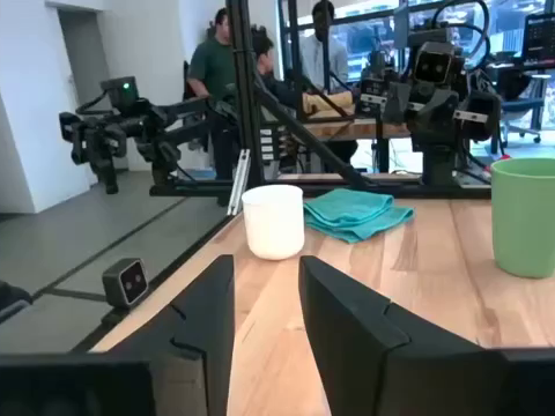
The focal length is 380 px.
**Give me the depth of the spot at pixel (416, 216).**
0.66 meters.

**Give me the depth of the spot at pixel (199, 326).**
0.06 meters.

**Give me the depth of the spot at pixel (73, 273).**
2.53 meters.

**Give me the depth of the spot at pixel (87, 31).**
4.57 meters.

